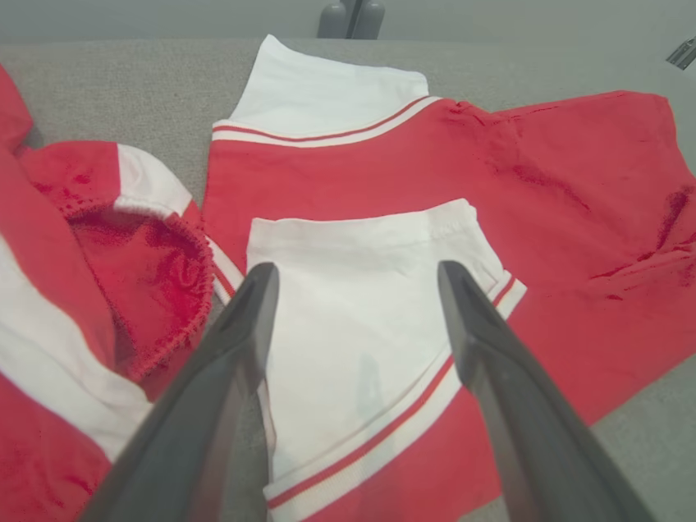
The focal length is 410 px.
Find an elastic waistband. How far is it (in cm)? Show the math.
Position in the image: (435, 223)
Endpoints: (249, 240), (476, 218)
Size in the image = √((476 - 249)² + (240 - 218)²) = 228 px
True size ≈ 12.4 cm
Depth = focal length × true size / size in the image = 410 × 12.4 / 228 = 22.3 cm
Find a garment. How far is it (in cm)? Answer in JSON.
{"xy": [340, 147], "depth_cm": 25.9}
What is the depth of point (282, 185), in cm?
22.9
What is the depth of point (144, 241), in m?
0.163
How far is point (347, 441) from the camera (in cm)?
16.5
